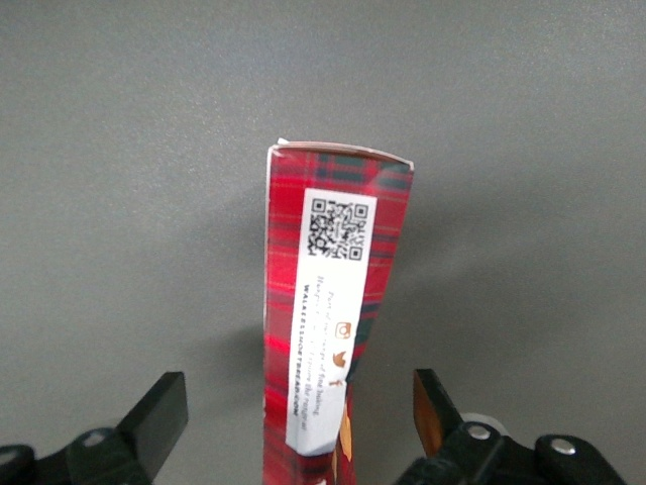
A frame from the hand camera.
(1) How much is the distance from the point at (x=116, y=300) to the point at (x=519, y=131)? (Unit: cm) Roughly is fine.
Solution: 23 cm
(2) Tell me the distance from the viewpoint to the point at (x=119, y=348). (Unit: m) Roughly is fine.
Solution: 0.21 m
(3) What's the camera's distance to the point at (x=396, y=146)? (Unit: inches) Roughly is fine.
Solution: 8 in
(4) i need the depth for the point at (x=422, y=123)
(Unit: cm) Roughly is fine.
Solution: 20 cm
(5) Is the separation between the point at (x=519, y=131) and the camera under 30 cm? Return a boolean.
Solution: True
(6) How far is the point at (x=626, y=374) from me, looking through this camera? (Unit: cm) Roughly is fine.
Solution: 23 cm
